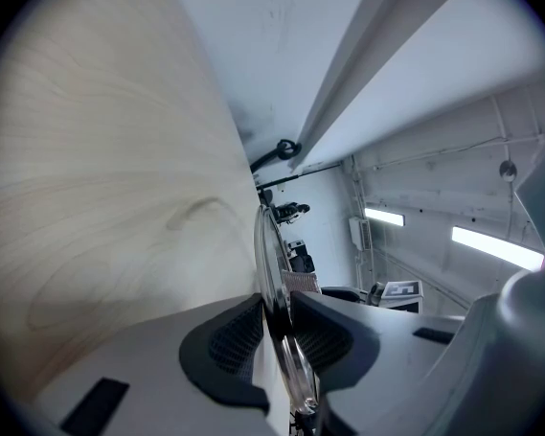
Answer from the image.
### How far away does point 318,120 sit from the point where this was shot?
4.2 ft

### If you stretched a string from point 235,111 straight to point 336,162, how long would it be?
13.7 ft

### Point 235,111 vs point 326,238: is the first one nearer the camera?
Yes

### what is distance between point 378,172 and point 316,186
5.9 ft

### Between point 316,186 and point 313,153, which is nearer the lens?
Point 313,153

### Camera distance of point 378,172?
9.1 ft

